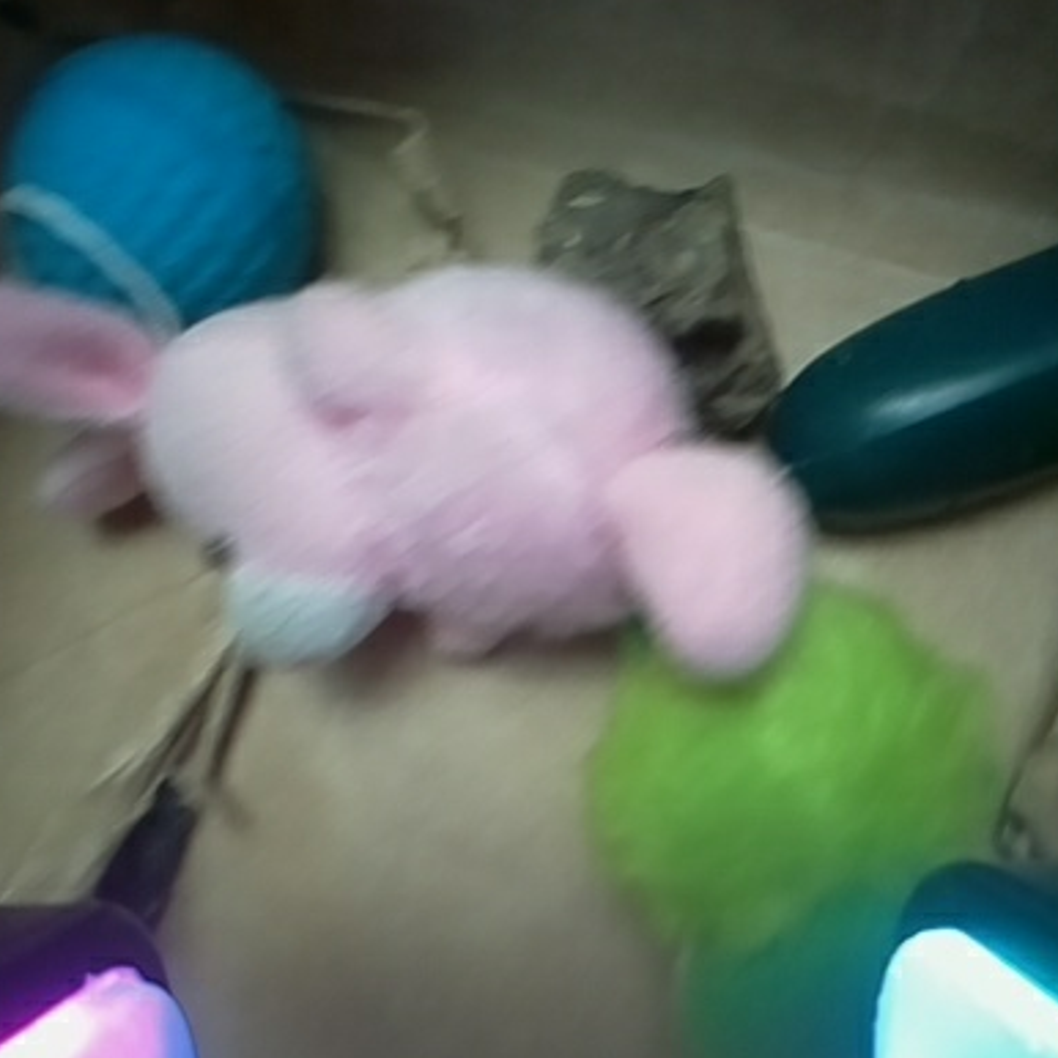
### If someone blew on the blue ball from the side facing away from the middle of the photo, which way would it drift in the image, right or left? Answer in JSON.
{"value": "right"}

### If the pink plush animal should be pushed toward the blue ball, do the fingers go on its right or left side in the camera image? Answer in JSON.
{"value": "right"}

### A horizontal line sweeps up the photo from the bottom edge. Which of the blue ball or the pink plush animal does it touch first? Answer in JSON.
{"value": "the pink plush animal"}

